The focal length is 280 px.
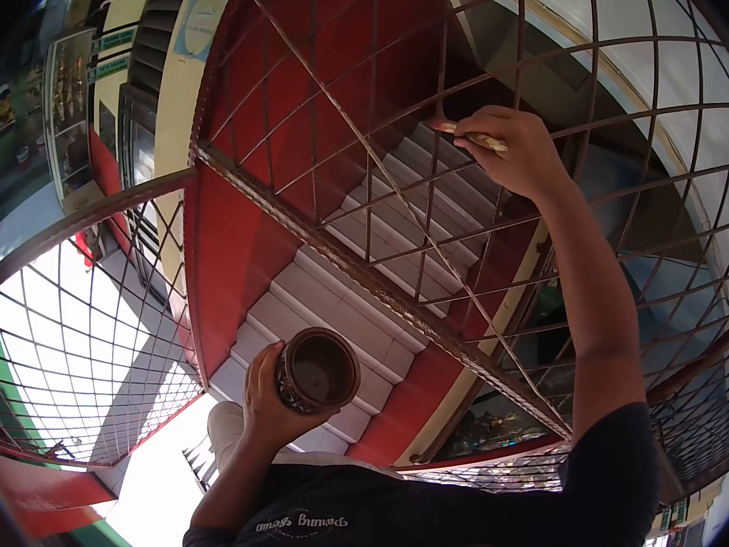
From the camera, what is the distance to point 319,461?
497 millimetres

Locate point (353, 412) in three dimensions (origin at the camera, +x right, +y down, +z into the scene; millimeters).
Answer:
(-102, 1170, 2172)

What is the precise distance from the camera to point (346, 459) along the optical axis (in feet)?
1.685

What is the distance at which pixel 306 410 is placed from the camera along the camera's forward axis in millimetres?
312

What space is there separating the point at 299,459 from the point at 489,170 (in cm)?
60.8

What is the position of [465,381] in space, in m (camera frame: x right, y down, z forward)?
(0.519, 0.554, 1.307)

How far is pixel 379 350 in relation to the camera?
239.5 cm

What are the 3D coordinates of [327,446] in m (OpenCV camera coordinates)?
(-0.309, 1.410, 1.964)

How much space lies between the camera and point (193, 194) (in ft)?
1.962

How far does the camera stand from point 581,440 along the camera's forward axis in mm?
186

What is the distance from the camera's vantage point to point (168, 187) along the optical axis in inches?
20.24

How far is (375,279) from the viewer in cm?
55.4

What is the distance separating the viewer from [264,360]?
0.314 m
